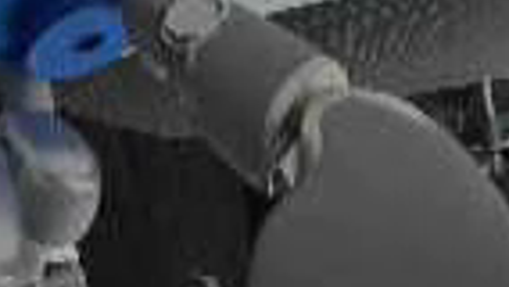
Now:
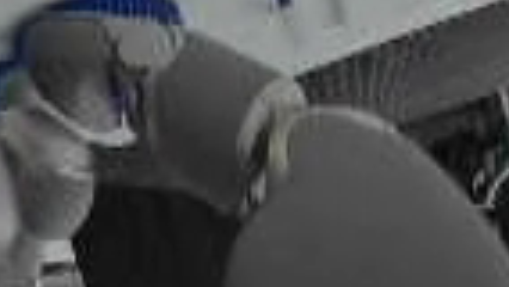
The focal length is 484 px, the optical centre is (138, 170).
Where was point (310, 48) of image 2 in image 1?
out of view
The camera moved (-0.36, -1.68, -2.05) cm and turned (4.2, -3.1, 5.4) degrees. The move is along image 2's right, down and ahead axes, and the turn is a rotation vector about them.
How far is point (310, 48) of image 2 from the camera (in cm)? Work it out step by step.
In image 1: out of view, so can't triangulate
Depth by eye ≈ 23.5 cm
